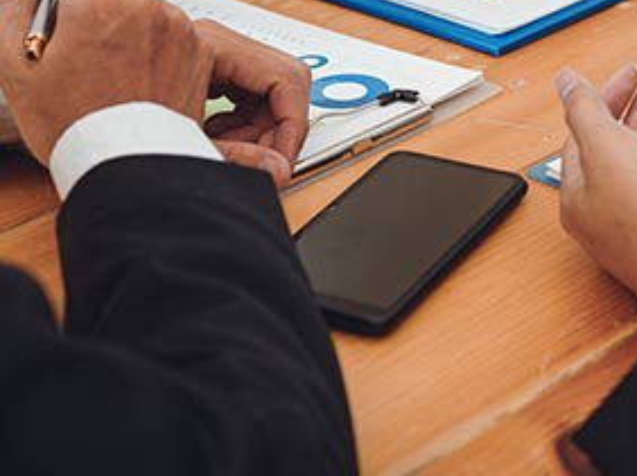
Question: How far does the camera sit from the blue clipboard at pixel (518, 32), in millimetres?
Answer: 1327

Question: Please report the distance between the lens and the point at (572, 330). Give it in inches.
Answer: 41.9

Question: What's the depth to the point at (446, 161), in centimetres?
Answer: 118.0

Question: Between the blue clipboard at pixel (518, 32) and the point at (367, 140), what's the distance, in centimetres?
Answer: 15.7

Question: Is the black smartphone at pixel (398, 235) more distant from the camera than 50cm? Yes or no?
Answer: yes

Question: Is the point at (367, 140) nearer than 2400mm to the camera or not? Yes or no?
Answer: yes

